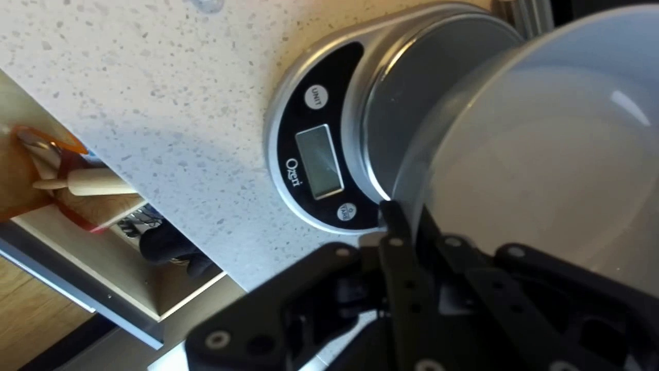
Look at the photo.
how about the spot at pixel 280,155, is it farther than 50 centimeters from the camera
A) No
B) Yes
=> A
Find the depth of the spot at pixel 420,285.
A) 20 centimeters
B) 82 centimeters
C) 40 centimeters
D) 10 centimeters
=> D
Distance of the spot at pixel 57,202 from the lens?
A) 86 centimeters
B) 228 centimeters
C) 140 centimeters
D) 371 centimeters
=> A
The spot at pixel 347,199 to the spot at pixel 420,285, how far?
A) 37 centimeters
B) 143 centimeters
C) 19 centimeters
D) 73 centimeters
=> C
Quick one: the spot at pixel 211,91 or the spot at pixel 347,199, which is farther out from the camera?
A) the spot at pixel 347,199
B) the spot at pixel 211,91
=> A
